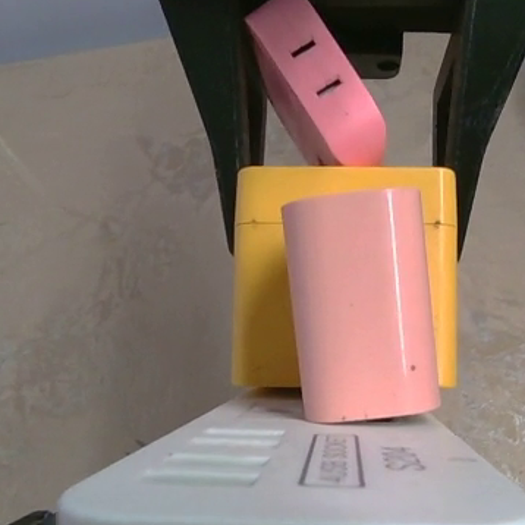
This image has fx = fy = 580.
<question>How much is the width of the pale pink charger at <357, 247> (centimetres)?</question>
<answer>2.6 cm.</answer>
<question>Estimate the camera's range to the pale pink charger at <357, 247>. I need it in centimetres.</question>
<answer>10.4 cm.</answer>
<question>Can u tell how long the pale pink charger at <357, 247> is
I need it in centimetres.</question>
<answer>4.2 cm.</answer>
